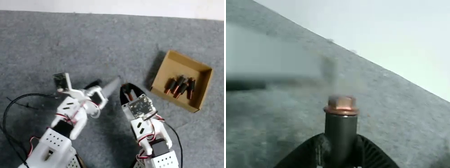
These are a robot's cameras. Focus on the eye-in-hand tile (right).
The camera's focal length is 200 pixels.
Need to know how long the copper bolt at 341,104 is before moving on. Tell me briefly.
around 1.7 cm

